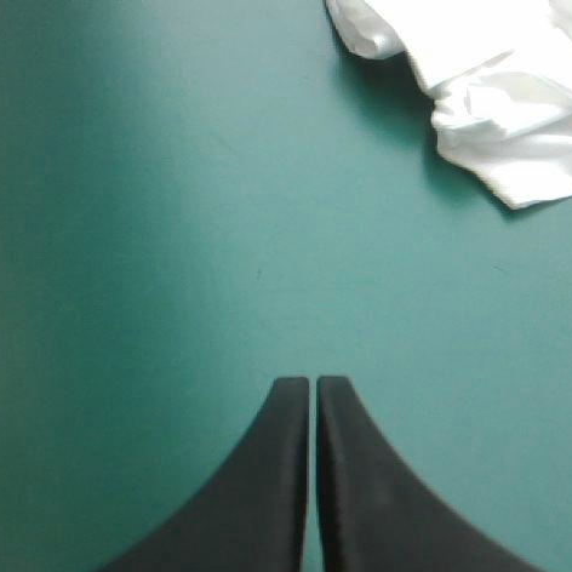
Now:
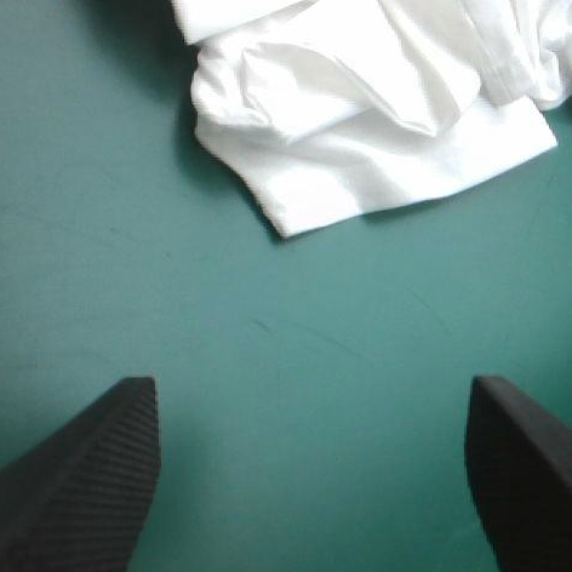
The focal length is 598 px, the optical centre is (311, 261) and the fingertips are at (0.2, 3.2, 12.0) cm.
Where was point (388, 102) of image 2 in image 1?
out of view
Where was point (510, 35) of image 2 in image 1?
out of view
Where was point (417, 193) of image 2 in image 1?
out of view
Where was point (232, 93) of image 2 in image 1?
[460, 112]
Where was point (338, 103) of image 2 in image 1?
[548, 107]
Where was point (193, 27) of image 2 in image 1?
[427, 80]
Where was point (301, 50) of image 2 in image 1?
[511, 74]
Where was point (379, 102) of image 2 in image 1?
out of view
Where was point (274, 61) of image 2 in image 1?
[491, 87]
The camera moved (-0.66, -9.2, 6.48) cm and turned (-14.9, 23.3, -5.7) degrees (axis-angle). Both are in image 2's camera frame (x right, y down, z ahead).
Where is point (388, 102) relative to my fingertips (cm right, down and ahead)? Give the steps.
Match in image 1: out of view, so can't triangulate
Estimated depth ≈ 26.0 cm
Right of the camera = (x - centre x) × depth / focal length = (388 - 311) × 26.0 / 598 = 3.3 cm
Down from the camera = (y - centre y) × depth / focal length = (102 - 261) × 26.0 / 598 = -6.9 cm
Offset = (right, down, depth) - fingertips = (3.3, -6.9, 26.0) - (0.2, 3.2, 12.0) = (3.1, -10.1, 14.0) cm
If I closed now, would that point be between the fingertips? no
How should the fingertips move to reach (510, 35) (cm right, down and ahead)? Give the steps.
Match in image 1: out of view, so can't triangulate
Estimated depth ≈ 28.4 cm
Right of the camera = (x - centre x) × depth / focal length = (510 - 311) × 28.4 / 598 = 9.5 cm
Down from the camera = (y - centre y) × depth / focal length = (35 - 261) × 28.4 / 598 = -10.7 cm
Offset = (right, down, depth) - fingertips = (9.5, -10.7, 28.4) - (0.2, 3.2, 12.0) = (9.3, -13.9, 16.4) cm
If I closed now, would that point be between the fingertips? no
